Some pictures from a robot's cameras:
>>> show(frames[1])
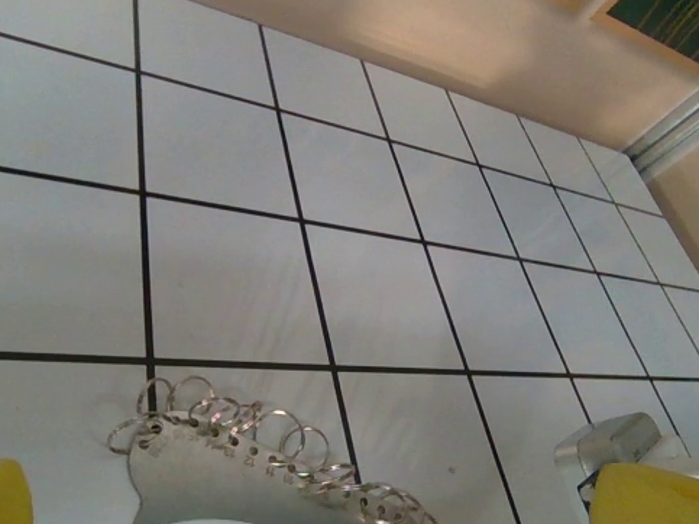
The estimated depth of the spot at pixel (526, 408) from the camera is 0.38 meters.
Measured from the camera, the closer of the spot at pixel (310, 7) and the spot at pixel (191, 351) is the spot at pixel (191, 351).
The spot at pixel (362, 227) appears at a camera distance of 0.39 meters.
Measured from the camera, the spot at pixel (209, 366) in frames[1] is 0.27 meters away.
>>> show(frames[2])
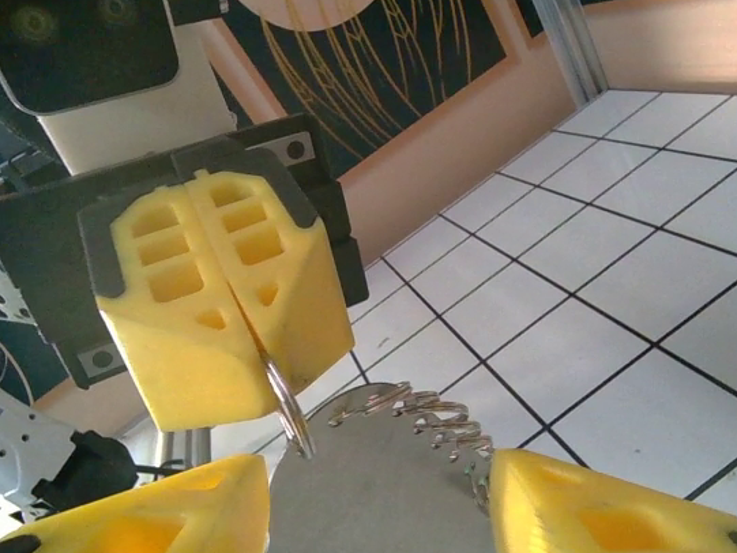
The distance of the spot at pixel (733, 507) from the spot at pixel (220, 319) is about 0.31 meters.
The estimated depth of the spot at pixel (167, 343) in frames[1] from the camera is 0.27 meters.
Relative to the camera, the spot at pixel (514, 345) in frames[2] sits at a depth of 0.47 meters.
